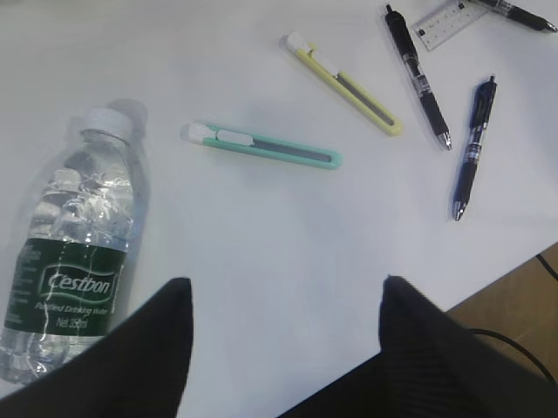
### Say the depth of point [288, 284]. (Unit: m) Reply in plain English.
Point [288, 284] appears at a camera distance of 0.337 m.

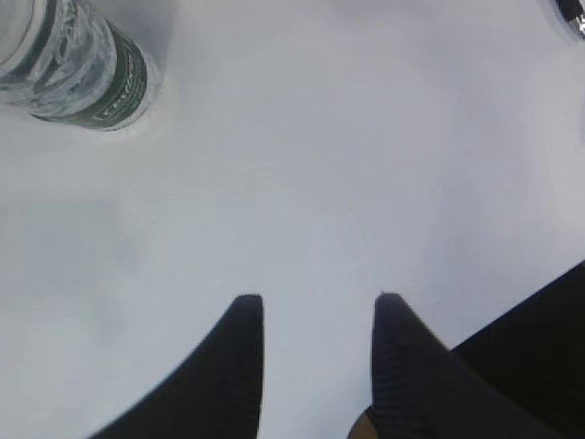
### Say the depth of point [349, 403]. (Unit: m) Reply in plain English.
Point [349, 403] appears at a camera distance of 0.360 m.

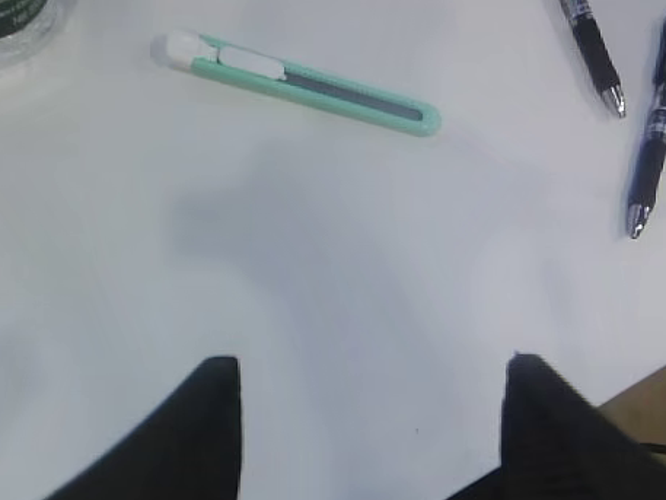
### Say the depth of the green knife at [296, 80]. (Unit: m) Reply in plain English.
The green knife at [296, 80] appears at a camera distance of 0.320 m.

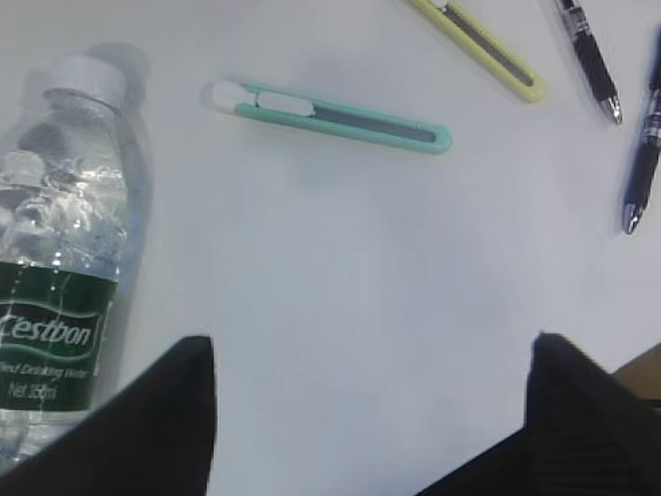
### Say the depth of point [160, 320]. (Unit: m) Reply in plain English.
Point [160, 320] appears at a camera distance of 0.324 m.

